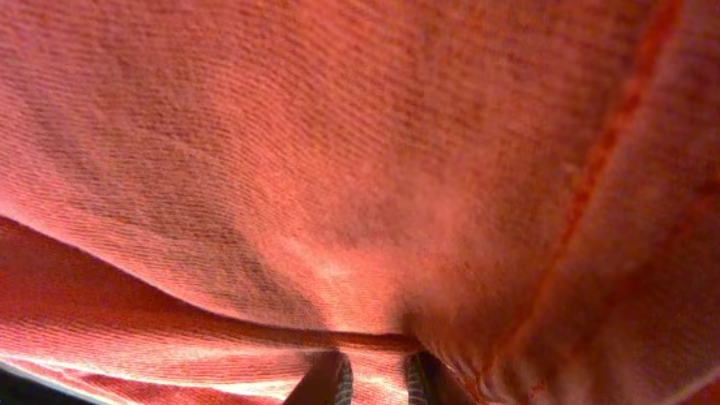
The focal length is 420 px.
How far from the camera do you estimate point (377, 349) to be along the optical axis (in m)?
0.094

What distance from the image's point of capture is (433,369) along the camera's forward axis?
0.082 m

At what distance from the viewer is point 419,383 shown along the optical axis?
84 mm

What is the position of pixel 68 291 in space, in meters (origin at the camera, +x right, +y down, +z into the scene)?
(-0.070, 0.022, 0.104)

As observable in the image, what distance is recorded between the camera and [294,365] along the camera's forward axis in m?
0.108

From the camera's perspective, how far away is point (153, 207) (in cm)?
9.0

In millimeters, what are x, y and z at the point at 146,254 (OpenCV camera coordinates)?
(-49, 12, 98)

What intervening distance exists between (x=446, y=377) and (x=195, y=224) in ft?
0.195

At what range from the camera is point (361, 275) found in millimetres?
87

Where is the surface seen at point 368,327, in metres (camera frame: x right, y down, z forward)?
(0.002, 0.028, 0.095)

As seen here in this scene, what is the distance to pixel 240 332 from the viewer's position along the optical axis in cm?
10.7

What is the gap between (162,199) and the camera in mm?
89

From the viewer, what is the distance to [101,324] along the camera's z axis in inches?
4.07

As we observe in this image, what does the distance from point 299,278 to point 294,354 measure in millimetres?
26
